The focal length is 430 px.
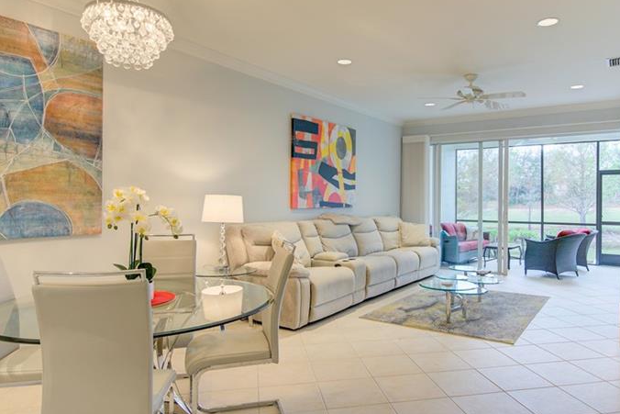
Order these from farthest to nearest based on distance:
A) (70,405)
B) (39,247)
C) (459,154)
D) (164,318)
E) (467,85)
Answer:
(459,154), (467,85), (39,247), (164,318), (70,405)

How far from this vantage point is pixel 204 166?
4.48 metres

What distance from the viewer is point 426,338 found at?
3871 millimetres

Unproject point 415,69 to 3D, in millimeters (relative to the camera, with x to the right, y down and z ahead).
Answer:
(1201, -1560, 4787)

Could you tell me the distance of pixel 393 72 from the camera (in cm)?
495

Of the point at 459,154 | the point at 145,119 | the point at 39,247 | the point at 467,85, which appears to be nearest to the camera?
the point at 39,247

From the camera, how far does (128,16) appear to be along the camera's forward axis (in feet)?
7.57

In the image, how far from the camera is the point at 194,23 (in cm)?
373

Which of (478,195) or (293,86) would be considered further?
(478,195)

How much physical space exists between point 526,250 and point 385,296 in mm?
2867

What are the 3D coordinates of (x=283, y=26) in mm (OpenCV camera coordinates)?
(-208, -1537, 3697)

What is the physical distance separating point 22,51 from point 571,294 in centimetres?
632

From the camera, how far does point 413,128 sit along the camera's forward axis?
7.83m

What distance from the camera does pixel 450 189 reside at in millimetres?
8269

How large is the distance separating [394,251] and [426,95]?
7.45ft

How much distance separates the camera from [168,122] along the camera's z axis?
4.13 metres

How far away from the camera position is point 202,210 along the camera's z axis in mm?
4447

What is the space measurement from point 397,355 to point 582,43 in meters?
3.30

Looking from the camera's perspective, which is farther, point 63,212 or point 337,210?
point 337,210

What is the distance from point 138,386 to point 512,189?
8.56 m

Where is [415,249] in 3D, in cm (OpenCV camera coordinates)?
(165, 65, 653)

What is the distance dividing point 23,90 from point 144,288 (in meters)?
2.34
